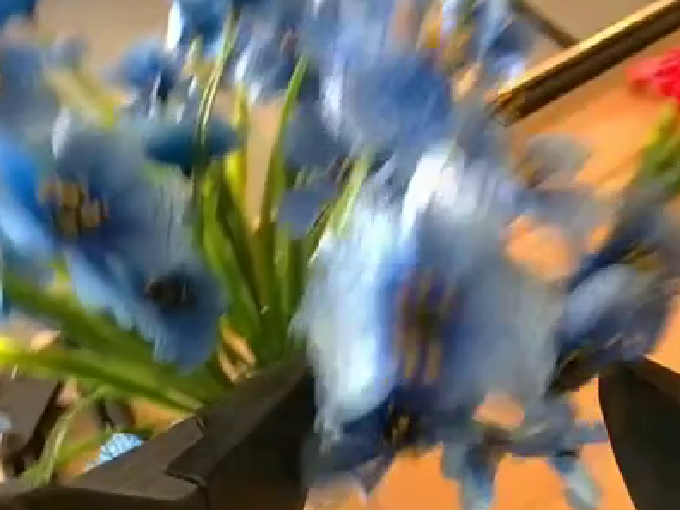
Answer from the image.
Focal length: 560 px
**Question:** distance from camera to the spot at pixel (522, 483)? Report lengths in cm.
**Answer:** 33.2

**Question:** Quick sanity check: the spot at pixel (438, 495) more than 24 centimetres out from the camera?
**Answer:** yes

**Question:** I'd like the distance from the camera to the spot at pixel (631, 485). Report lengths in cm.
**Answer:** 8.6

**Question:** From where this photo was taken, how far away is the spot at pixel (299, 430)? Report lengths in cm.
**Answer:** 8.8

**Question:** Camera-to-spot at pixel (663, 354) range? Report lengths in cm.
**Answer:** 35.9

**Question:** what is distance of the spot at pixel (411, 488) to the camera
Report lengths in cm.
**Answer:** 34.2

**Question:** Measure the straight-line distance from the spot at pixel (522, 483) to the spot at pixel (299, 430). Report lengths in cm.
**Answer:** 29.6

